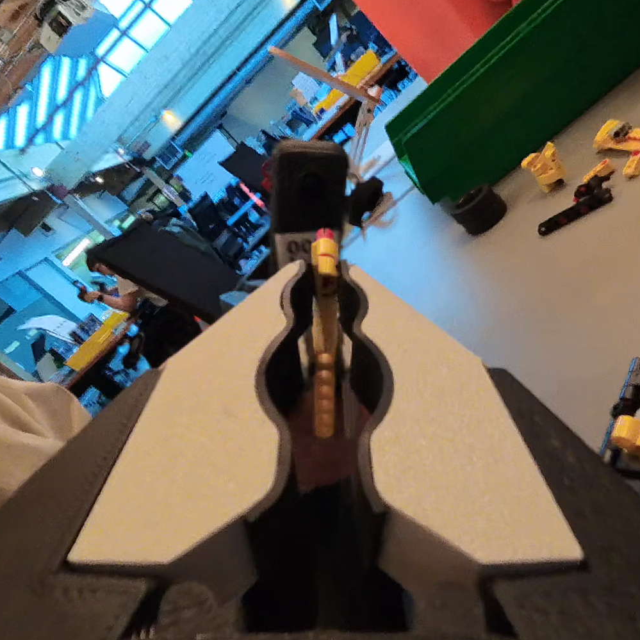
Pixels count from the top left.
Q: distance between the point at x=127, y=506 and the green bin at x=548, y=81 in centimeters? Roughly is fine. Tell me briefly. Roughly 56 centimetres.
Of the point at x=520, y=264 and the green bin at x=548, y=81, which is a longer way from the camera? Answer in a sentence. It's the green bin at x=548, y=81.
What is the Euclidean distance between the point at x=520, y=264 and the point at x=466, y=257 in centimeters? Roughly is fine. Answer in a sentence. I get 8 centimetres.
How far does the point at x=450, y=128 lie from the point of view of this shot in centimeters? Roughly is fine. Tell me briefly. About 52 centimetres.
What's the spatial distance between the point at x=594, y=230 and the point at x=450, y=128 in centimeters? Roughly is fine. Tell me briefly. Somewhere around 22 centimetres.
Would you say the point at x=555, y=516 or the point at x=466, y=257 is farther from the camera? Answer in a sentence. The point at x=466, y=257, it's more distant.
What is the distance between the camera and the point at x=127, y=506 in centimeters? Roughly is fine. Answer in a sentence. It's roughly 7 centimetres from the lens.
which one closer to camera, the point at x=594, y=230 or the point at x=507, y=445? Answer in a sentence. The point at x=507, y=445 sits closer.
